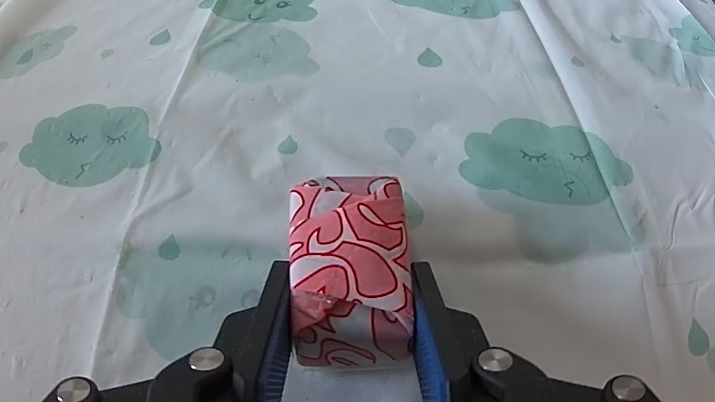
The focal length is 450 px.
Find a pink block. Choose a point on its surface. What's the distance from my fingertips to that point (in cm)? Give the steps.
Where the fingertips would meet: at (351, 280), depth: about 12.9 cm
Pink block: at (349, 233), depth: about 11.2 cm
Forward = object depth - fingertip depth = 11.2 - 12.9 = -1.7 cm
Right of the fingertips: about 0.0 cm
Down from the fingertips: about -1.7 cm
Total distance = sqrt(forward^2 + right^2 + down^2) = sqrt((-1.7)^2 + 0.0^2 + (-1.7)^2) = 2.4 cm
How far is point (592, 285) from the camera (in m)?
0.127
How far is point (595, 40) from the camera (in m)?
0.217
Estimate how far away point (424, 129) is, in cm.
17.1
